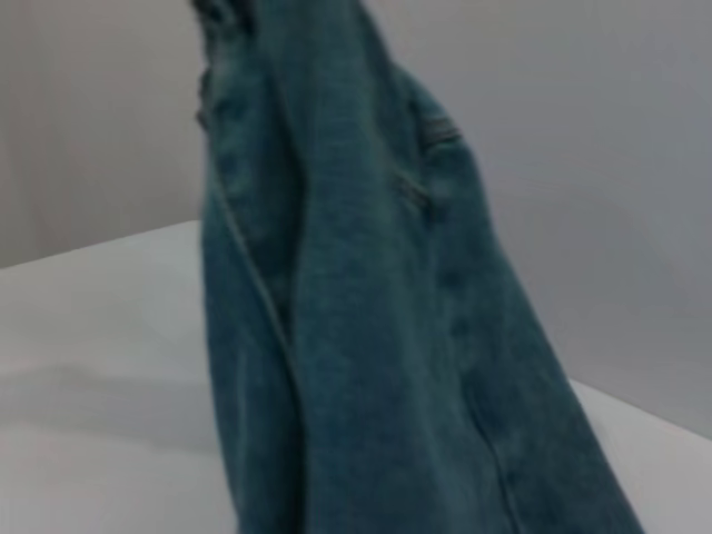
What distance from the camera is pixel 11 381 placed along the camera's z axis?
48.1 cm

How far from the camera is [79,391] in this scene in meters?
0.462

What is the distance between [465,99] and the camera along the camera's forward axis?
0.451 m

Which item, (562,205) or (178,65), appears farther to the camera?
(178,65)

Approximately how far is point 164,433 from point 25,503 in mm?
81

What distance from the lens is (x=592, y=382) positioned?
0.439m

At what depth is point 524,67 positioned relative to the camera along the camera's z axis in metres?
0.409

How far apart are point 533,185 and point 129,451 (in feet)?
0.963

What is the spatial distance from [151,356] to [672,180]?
0.366 m

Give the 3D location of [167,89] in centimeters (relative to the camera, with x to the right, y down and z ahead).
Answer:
(-22.4, -20.5, 77.6)

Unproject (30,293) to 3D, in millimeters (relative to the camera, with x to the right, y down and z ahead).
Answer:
(-307, 23, 628)

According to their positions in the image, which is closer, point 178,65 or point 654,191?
point 654,191

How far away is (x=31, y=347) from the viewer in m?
0.527

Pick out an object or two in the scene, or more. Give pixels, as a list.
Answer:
- raised shorts (367, 334)

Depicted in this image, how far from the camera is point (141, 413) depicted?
1.414 feet

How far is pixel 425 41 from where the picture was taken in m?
0.462

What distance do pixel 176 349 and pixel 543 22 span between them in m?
0.337

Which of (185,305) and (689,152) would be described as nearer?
(689,152)
